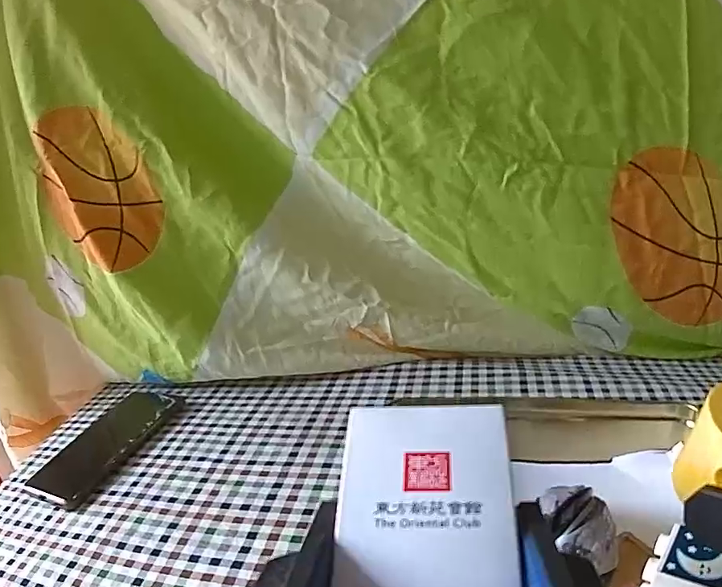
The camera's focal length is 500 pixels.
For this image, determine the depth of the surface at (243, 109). 0.379 meters
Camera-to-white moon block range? 0.122 meters
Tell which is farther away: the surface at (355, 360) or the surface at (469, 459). The surface at (355, 360)
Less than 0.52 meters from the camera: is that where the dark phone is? Yes
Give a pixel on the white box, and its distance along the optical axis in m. (425, 526), 0.094 meters
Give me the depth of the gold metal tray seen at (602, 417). 0.263 meters
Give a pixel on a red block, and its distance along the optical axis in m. Red block not found
